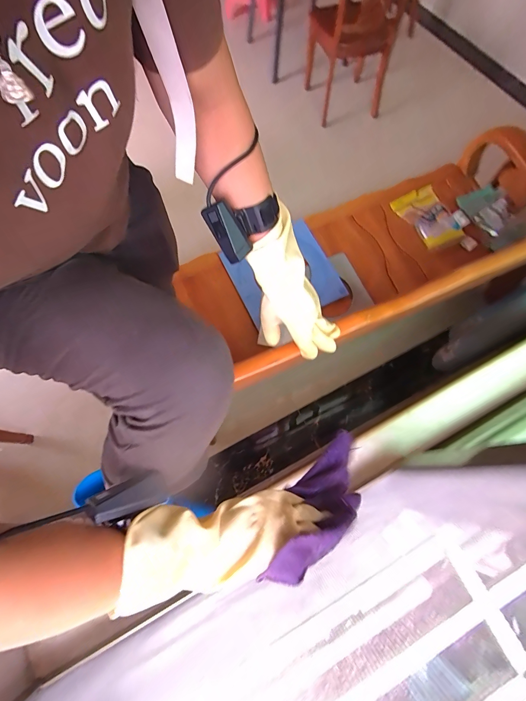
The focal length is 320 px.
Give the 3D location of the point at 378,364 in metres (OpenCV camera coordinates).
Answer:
(0.594, 0.070, 1.620)

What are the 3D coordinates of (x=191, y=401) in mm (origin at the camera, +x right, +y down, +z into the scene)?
(-68, 49, 301)

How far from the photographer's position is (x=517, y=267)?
1.243 m

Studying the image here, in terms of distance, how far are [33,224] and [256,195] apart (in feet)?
0.794

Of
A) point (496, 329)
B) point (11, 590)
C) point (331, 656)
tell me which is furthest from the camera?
point (496, 329)

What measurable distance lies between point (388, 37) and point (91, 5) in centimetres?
214.9

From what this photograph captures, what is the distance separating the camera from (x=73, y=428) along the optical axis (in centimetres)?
153.1

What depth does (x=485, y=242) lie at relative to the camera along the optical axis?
131.5 cm

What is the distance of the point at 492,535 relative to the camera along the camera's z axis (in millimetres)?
573

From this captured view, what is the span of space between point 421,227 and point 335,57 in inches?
48.68

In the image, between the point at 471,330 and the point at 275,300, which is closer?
the point at 275,300

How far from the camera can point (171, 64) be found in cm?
25.9

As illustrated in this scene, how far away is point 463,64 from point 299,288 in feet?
7.677

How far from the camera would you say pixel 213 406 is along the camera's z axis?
11.92 inches

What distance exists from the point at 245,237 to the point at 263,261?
3.9 centimetres

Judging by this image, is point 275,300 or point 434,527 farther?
point 434,527

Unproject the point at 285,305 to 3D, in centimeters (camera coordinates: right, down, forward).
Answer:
(3.3, -6.5, 45.6)

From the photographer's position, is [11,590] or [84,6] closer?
[84,6]

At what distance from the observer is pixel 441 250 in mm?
1302

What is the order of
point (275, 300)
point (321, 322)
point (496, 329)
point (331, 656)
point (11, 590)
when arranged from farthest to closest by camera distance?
point (496, 329)
point (331, 656)
point (321, 322)
point (275, 300)
point (11, 590)

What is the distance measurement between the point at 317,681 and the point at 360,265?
1260mm

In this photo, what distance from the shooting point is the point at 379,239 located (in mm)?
1355

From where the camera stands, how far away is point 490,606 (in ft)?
1.853
